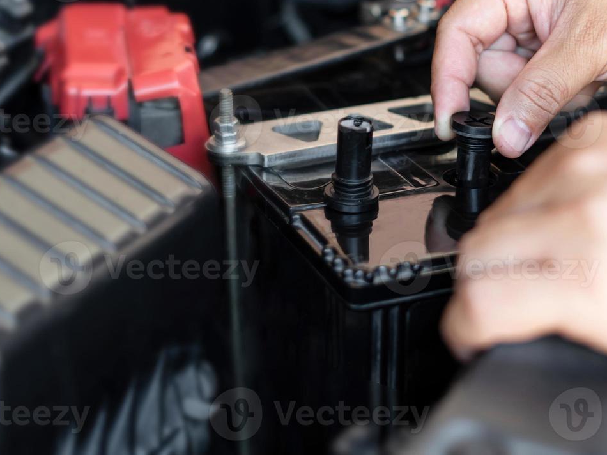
1. Depth reading at the red terminal cover in centimeters?
approx. 60.4 cm
